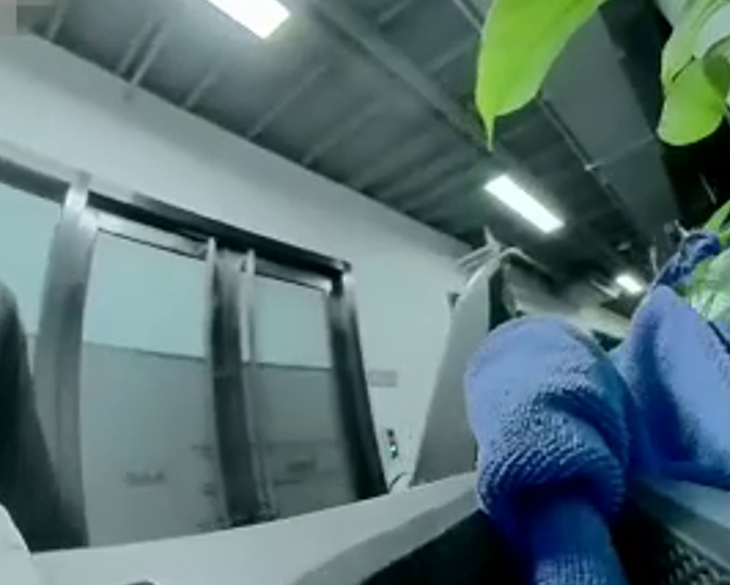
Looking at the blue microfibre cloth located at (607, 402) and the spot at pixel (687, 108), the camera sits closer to the blue microfibre cloth located at (607, 402).
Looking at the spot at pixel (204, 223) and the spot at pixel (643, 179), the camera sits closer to the spot at pixel (204, 223).
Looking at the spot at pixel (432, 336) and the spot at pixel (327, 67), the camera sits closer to the spot at pixel (327, 67).
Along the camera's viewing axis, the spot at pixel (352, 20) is 2.18 m out.
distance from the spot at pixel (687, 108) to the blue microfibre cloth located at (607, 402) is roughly 0.30 m
